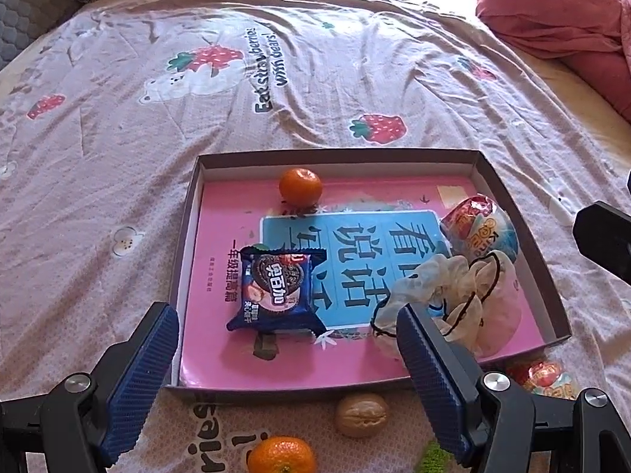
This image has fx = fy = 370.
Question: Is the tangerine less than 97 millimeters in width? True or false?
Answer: true

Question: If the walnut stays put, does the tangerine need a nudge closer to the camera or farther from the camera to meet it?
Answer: closer

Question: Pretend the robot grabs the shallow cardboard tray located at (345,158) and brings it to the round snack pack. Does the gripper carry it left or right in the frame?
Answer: right

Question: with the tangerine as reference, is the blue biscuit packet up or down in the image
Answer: down

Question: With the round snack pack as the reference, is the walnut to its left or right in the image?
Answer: left

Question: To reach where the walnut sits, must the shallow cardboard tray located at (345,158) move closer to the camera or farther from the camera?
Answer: closer

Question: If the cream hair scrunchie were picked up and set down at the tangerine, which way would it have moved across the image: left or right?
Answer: left

